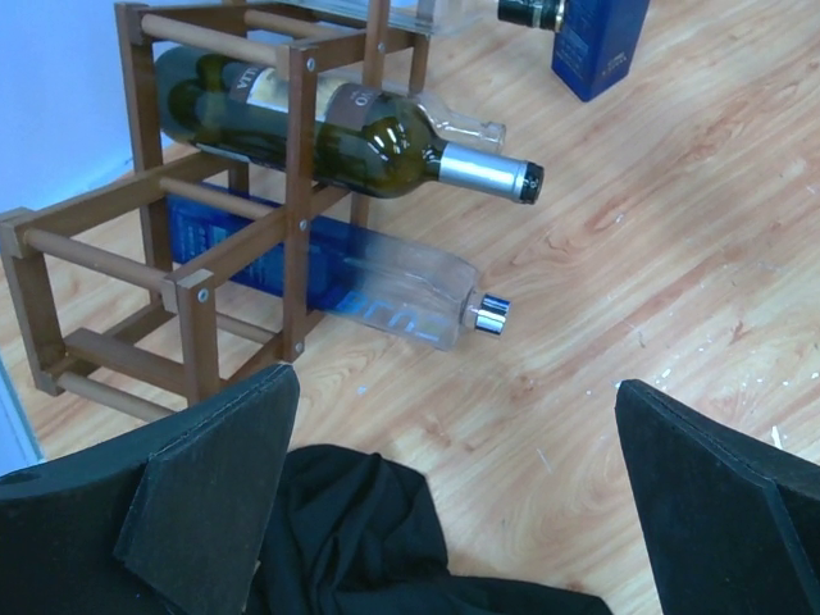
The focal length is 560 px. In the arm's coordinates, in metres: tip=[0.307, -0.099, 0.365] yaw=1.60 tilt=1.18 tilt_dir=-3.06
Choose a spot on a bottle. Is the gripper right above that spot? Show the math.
Bottle: pixel (222, 96)
Going straight down, the gripper lands at: (503, 453)
Gap right in the picture ≈ -0.191 m
Gap up in the picture ≈ 0.232 m
Picture right, in the arm's axes = (cos(yaw), sin(yaw)) = (cos(1.60), sin(1.60)) = (-0.029, 1.000)
Picture up, in the arm's axes = (-sin(yaw), cos(yaw)) = (-1.000, -0.029)
Move = gap right × picture right + gap up × picture up = -0.191 × (-0.029, 1.000) + 0.232 × (-1.000, -0.029) = (-0.226, -0.198) m
Goal = tip + move = (0.307, -0.099) + (-0.226, -0.198) = (0.081, -0.297) m
Length of the move = √((-0.226)² + (-0.198)²) = 0.300 m
Lined up (within 0.02 m)? 0.300 ≥ 0.02, so no
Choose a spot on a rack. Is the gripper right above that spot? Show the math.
Rack: pixel (297, 54)
Going straight down, the gripper lands at: (503, 453)
Gap right in the picture ≈ -0.110 m
Gap up in the picture ≈ 0.210 m
Picture right, in the arm's axes = (cos(yaw), sin(yaw)) = (cos(1.60), sin(1.60)) = (-0.029, 1.000)
Picture up, in the arm's axes = (-sin(yaw), cos(yaw)) = (-1.000, -0.029)
Move = gap right × picture right + gap up × picture up = -0.110 × (-0.029, 1.000) + 0.210 × (-1.000, -0.029) = (-0.207, -0.116) m
Goal = tip + move = (0.307, -0.099) + (-0.207, -0.116) = (0.100, -0.215) m
Length of the move = √((-0.207)² + (-0.116)²) = 0.237 m
Lined up (within 0.02 m)? 0.237 ≥ 0.02, so no
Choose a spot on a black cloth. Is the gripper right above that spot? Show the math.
Black cloth: pixel (354, 547)
Going straight down, the gripper lands at: (503, 453)
Gap right in the picture ≈ -0.109 m
Gap up in the picture ≈ -0.074 m
Picture right, in the arm's axes = (cos(yaw), sin(yaw)) = (cos(1.60), sin(1.60)) = (-0.029, 1.000)
Picture up, in the arm's axes = (-sin(yaw), cos(yaw)) = (-1.000, -0.029)
Move = gap right × picture right + gap up × picture up = -0.109 × (-0.029, 1.000) + (-0.074) × (-1.000, -0.029) = (0.077, -0.107) m
Goal = tip + move = (0.307, -0.099) + (0.077, -0.107) = (0.384, -0.206) m
Length of the move = √(0.077² + (-0.107)²) = 0.132 m
Lined up (within 0.02 m)? 0.132 ≥ 0.02, so no
